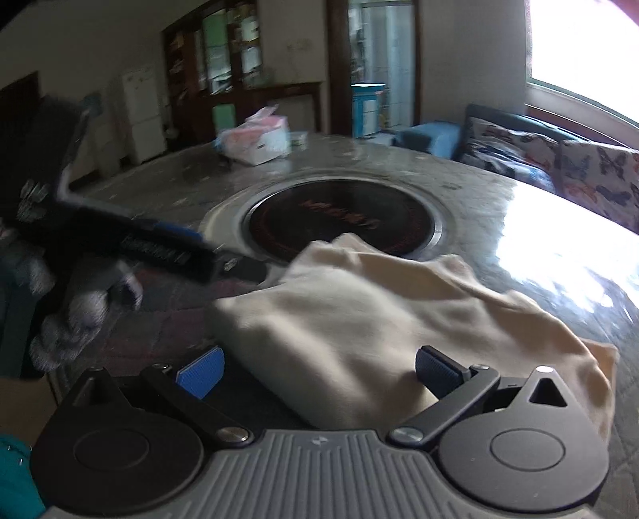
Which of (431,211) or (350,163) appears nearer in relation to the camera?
(431,211)

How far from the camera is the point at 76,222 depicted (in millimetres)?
115

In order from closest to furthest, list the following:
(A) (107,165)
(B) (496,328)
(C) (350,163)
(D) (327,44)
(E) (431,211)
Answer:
(B) (496,328) → (E) (431,211) → (C) (350,163) → (D) (327,44) → (A) (107,165)

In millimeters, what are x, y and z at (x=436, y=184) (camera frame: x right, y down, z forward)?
(182, -145, 427)

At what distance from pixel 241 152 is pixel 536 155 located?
1723mm

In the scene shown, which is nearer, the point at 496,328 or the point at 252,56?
the point at 496,328

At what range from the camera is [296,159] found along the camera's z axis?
0.538 m

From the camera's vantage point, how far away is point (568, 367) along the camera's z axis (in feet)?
0.463

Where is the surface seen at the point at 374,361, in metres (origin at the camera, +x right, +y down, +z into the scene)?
(0.030, 0.047, 0.159)

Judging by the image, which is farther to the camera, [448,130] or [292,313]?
[448,130]

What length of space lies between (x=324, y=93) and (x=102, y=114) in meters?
3.411

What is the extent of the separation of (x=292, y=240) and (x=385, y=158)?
0.326 m

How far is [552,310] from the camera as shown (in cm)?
20.6

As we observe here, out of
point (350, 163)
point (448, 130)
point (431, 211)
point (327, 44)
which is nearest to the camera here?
point (431, 211)

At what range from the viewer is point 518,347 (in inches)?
6.39

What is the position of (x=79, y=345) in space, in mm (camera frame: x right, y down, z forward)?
(-166, 47, 150)

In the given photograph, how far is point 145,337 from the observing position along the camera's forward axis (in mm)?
206

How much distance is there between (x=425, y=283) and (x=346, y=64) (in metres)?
2.752

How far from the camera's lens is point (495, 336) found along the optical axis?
0.171 meters

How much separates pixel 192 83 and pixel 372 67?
2.720 metres

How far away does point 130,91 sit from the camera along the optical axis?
2.910 metres

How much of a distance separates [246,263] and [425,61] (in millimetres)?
2272

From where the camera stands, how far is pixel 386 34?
3157 mm
